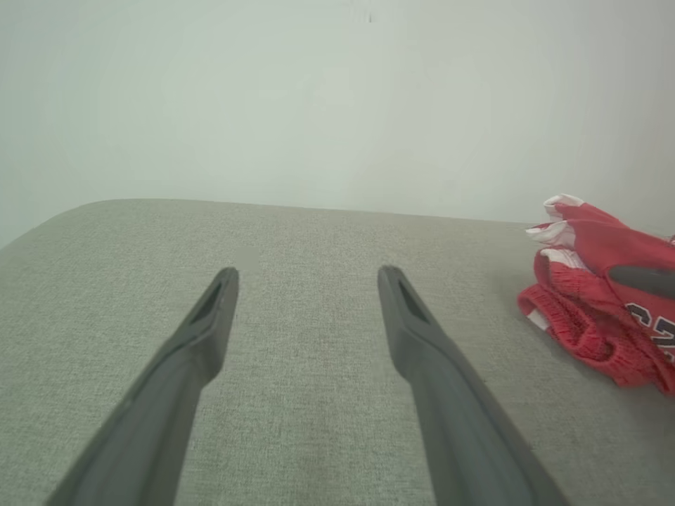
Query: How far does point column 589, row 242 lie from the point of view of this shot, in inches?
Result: 9.9 in
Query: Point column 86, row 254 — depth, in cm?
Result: 32.0 cm
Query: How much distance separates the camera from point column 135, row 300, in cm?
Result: 26.4 cm
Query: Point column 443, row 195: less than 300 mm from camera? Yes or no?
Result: no
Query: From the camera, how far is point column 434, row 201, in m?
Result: 0.682 m
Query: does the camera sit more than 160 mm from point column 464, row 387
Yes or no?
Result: no
